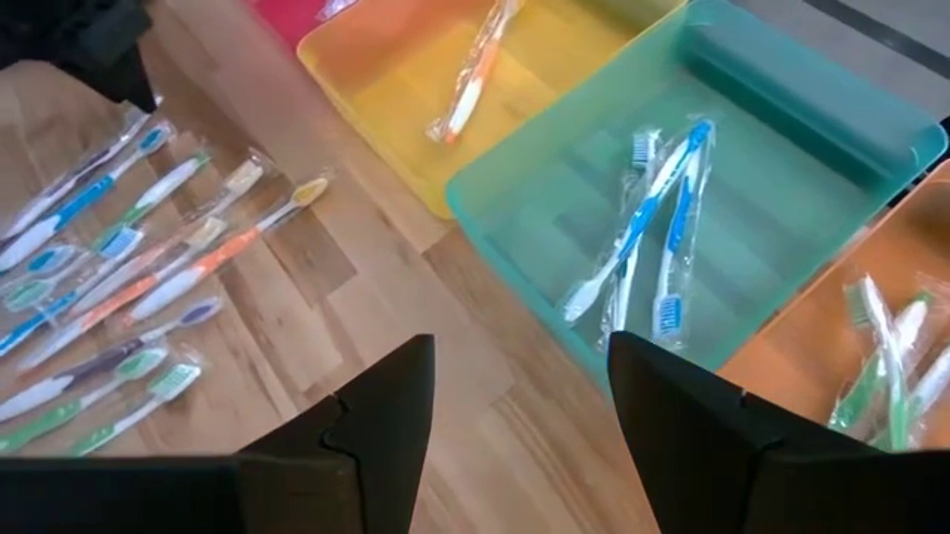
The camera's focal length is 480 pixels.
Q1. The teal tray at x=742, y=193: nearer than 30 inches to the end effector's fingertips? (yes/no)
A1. yes

